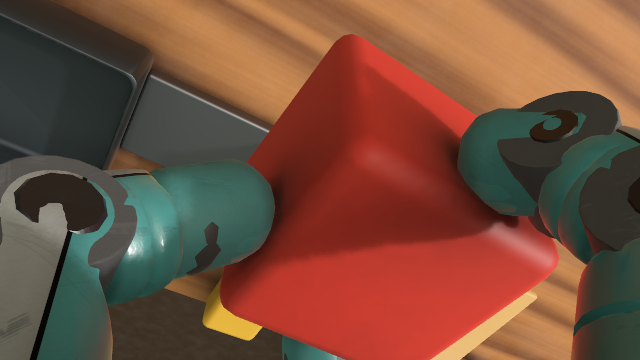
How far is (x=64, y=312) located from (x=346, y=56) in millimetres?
85

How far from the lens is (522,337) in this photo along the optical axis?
609 millimetres

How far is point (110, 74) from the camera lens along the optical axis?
397 millimetres

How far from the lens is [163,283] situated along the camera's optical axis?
0.296ft

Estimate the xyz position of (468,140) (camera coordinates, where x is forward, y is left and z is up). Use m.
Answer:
(0.104, -0.031, 0.008)

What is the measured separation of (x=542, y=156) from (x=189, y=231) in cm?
6.5

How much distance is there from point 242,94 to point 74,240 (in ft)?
1.144

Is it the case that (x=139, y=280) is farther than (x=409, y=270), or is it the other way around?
(x=409, y=270)

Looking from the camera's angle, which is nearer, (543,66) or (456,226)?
(456,226)

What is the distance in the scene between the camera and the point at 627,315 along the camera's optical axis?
61 millimetres

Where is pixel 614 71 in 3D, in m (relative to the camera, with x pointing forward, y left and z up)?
(0.398, -0.233, 0.086)

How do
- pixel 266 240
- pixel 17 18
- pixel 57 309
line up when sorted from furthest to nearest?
pixel 17 18
pixel 266 240
pixel 57 309

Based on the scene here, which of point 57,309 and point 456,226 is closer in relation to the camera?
point 57,309

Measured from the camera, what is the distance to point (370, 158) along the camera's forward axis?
9.3 cm

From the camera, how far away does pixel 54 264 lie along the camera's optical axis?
0.223ft

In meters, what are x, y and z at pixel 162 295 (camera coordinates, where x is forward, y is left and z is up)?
(2.015, 0.630, -0.462)

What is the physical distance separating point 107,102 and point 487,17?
306mm

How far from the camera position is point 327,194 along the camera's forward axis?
0.098m

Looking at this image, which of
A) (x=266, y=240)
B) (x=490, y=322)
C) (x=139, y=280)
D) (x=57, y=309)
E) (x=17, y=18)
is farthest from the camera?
(x=490, y=322)

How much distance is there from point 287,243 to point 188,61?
12.67 inches

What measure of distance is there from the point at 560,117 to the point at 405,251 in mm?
40

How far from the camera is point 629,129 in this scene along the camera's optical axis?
0.276 feet

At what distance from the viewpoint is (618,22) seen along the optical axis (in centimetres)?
37.4
